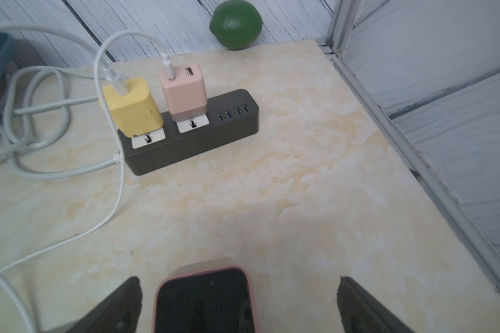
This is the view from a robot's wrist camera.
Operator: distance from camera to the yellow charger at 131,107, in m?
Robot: Roughly 0.167 m.
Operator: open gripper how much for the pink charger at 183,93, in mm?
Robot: I'd say 39 mm.
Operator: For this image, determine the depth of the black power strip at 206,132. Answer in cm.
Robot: The depth is 20.9 cm.
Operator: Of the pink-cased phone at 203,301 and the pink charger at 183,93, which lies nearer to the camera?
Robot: The pink-cased phone is in front.
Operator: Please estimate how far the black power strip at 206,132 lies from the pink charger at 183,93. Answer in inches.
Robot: Approximately 1.7 in.
